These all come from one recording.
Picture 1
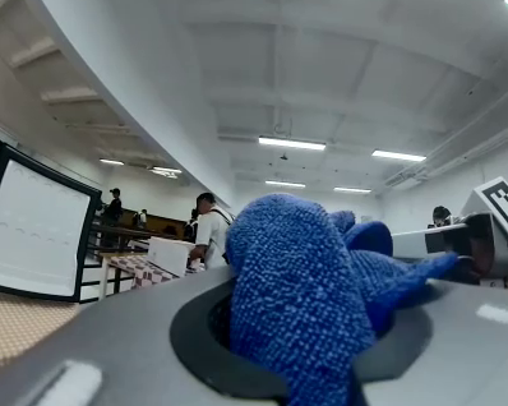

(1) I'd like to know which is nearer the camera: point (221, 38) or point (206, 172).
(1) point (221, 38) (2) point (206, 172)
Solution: 1
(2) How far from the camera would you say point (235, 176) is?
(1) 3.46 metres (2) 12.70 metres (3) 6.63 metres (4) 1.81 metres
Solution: 3
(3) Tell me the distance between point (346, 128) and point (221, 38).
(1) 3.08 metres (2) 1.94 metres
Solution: 1
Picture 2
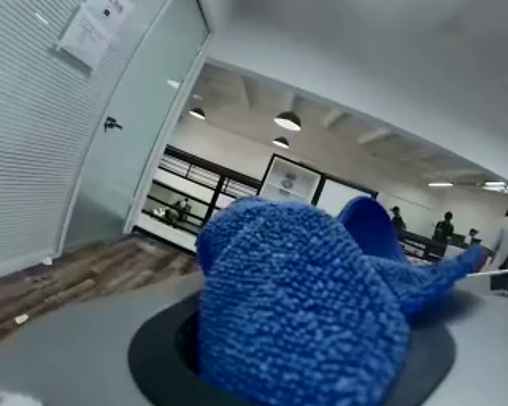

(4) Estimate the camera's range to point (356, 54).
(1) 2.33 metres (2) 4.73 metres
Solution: 1
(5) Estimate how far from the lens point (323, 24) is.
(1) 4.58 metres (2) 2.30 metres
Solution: 2
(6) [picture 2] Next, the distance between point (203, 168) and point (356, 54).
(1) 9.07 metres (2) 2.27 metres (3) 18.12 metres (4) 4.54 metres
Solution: 2
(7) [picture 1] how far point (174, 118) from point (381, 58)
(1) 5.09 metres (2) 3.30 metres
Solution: 2
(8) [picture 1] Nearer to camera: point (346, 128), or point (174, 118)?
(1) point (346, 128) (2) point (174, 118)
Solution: 2
